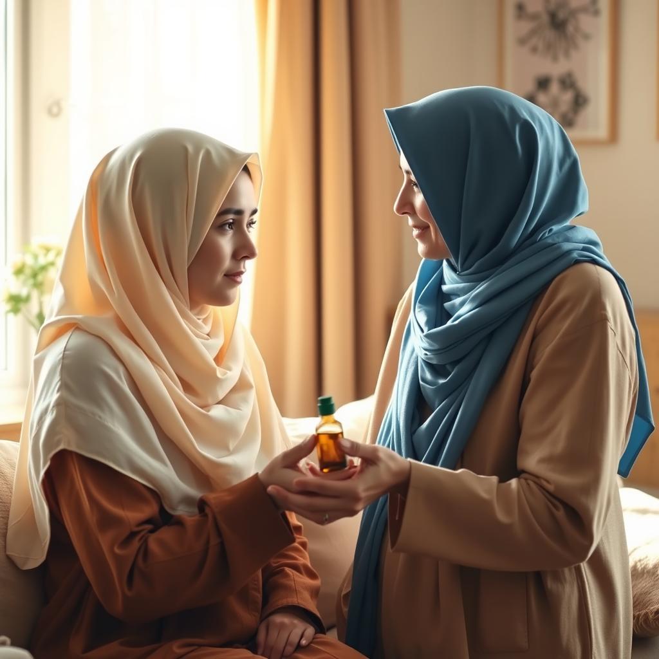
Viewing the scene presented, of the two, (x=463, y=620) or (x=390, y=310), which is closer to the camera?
(x=463, y=620)

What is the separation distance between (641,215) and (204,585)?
281cm

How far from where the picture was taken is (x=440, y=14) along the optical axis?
389cm

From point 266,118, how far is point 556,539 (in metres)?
2.21

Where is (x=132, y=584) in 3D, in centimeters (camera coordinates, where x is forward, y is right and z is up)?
(140, -32, -41)

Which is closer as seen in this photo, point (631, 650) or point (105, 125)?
point (631, 650)

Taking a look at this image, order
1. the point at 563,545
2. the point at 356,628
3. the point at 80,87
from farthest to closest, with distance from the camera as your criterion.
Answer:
the point at 80,87
the point at 356,628
the point at 563,545

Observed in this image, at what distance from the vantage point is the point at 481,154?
153 cm

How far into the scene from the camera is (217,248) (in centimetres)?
167

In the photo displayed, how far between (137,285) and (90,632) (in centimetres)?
61

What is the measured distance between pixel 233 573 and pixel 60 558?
0.34 meters

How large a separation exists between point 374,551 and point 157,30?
2.10 metres

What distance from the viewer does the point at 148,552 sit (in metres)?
1.41

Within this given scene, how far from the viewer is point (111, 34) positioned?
291 cm

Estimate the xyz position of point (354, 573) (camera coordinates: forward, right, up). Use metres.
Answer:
(1.67, 0.05, -0.47)

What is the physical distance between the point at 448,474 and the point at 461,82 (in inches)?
116

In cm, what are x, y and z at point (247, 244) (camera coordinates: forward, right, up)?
(172, -16, 17)

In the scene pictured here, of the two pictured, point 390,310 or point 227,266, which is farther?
point 390,310

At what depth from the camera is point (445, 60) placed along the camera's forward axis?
3920 millimetres

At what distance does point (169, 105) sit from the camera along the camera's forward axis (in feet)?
10.0

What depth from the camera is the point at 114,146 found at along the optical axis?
2.95 m

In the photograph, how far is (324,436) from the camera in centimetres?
144

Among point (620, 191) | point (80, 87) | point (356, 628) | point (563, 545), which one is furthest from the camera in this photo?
point (620, 191)
